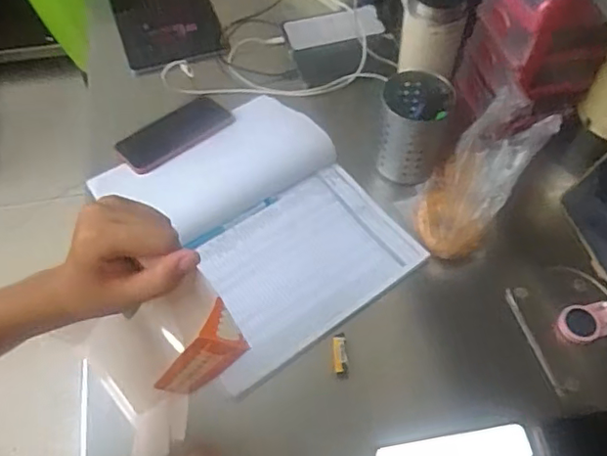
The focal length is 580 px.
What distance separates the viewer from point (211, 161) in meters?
0.790

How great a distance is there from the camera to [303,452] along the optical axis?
601 millimetres

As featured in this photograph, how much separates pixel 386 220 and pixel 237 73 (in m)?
0.352

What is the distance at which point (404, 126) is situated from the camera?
0.718 metres

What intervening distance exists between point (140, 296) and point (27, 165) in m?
1.582

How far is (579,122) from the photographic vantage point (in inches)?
31.88

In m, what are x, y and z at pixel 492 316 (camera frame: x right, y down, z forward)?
(0.227, 0.106, 0.692)

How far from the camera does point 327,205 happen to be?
2.540ft

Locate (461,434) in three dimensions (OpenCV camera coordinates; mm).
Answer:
(166, 216, 602)

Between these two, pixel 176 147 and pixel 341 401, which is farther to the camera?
pixel 176 147

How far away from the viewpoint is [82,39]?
1.220 meters

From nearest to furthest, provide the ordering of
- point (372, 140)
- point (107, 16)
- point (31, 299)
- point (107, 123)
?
point (31, 299) < point (372, 140) < point (107, 16) < point (107, 123)

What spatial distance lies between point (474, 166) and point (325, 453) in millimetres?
369

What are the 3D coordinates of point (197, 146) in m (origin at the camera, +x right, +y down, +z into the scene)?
(-0.147, -0.114, 0.809)

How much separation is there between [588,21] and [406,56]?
0.224 m

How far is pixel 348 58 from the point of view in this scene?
0.962 m

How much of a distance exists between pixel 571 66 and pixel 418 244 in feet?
1.071

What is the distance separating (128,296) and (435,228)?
44.4 centimetres

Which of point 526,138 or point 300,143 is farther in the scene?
point 300,143

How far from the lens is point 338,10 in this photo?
0.972m

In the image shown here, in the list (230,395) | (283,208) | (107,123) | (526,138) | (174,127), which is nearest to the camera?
(230,395)

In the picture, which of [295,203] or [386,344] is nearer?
[386,344]

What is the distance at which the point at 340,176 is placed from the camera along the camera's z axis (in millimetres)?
794
